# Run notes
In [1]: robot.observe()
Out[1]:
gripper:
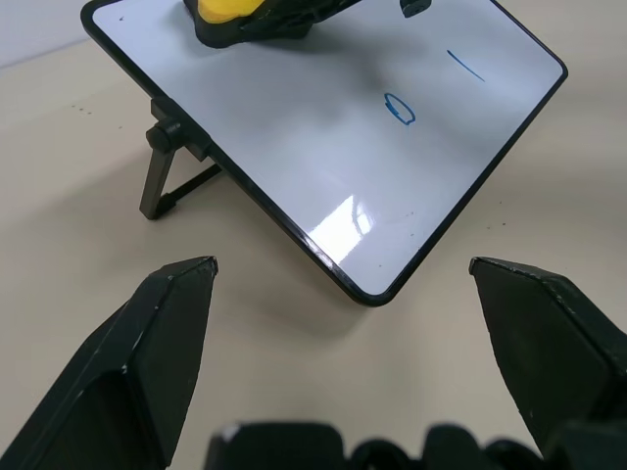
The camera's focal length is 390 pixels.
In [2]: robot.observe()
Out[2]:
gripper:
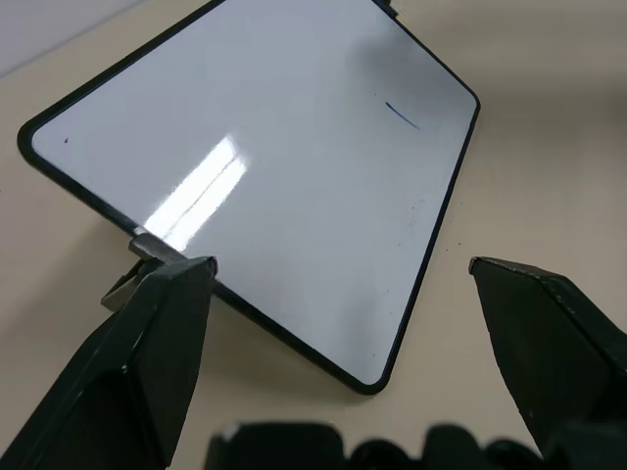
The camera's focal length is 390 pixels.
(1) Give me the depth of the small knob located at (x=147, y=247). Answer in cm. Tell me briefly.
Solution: Roughly 15.4 centimeters from the viewpoint.
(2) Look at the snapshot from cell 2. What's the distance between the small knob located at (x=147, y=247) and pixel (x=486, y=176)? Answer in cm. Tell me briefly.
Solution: It's about 23.5 centimeters.
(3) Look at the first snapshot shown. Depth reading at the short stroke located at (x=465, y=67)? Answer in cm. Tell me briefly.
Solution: Its depth is about 24.6 centimeters.
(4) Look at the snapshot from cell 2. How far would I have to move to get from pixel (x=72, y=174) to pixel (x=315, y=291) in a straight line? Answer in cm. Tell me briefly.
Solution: Somewhere around 11.6 centimeters.
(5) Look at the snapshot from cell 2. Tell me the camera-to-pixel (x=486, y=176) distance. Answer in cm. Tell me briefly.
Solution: The camera is 28.0 centimeters from pixel (x=486, y=176).
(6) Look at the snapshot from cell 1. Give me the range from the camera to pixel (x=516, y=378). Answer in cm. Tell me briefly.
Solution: 8.1 centimeters or so.
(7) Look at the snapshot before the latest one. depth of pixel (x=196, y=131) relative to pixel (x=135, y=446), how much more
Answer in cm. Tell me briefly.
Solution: 9.7 centimeters more distance.
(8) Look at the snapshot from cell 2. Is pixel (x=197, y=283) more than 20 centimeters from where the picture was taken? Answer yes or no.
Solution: no
